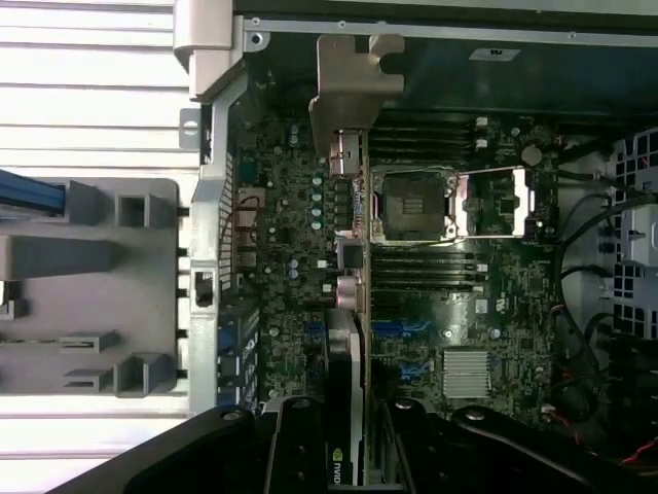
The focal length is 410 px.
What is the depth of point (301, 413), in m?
0.103
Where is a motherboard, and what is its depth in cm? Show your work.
Pixel: (460, 331)
Edges: (239, 261), (549, 270)
Span in pixels = √((549 − 239)² + (270 − 261)²) = 310 px
Physical span ≈ 29.6 cm
Distance from the camera = focal length × physical span ÷ span in pixels = 410 × 29.6 ÷ 310 = 39.1 cm
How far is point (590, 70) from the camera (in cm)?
28.5
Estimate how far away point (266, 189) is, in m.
0.379
